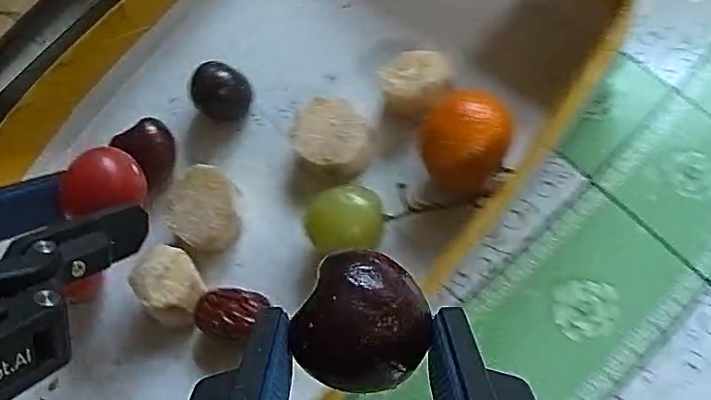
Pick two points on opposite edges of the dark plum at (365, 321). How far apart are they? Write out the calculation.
True span ≈ 2.8 cm
Endpoints: (332, 388), (396, 263)
Span in the image = sqrt((396 - 332)^2 + (388 - 263)^2) = 140 px
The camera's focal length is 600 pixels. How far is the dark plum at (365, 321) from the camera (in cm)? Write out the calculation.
Distance from the camera = focal length * true span / span in the image = 600 * 2.8 / 140 = 12.0 cm
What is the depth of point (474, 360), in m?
0.099
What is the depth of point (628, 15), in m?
0.185
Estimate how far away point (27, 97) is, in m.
0.242
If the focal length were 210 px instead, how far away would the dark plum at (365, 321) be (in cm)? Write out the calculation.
Distance from the camera = focal length * true span / span in the image = 210 * 2.8 / 140 = 4.2 cm
